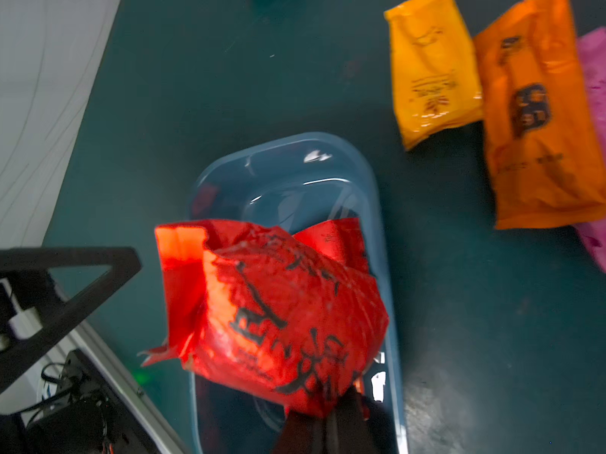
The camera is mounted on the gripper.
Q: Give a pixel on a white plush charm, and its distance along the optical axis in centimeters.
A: The camera can't see the white plush charm from here.
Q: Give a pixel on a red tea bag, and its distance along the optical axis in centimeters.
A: (277,311), 6.9 centimeters
